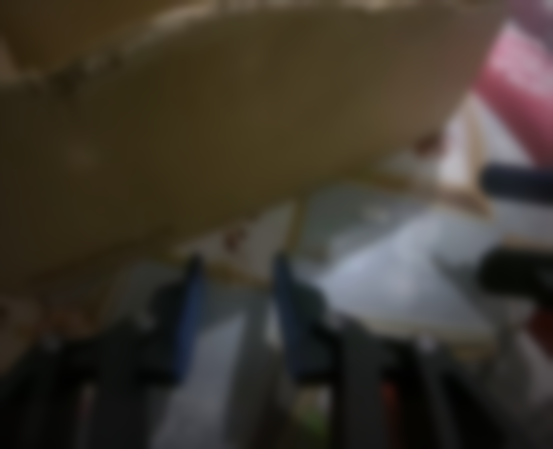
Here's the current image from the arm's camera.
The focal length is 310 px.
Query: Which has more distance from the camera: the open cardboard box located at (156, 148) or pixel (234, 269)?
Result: pixel (234, 269)
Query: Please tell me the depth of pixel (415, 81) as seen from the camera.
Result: 4.7 inches
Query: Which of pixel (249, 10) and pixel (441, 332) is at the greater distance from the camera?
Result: pixel (441, 332)
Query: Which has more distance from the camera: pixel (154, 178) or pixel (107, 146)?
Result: pixel (154, 178)
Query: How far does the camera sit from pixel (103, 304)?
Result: 4.9 inches
